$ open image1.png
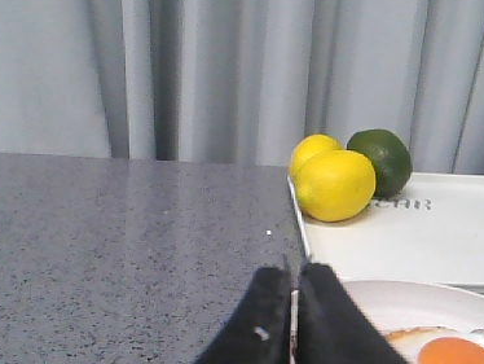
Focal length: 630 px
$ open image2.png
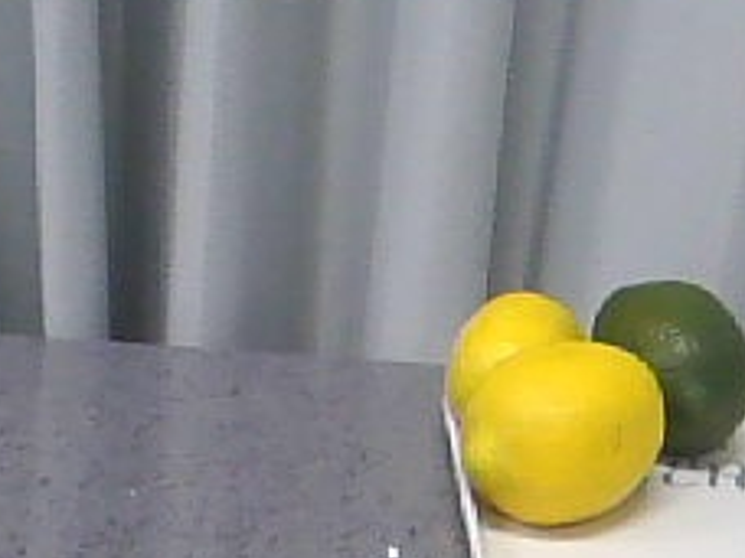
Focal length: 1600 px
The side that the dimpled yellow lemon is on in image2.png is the right.
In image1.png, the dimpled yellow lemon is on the right.
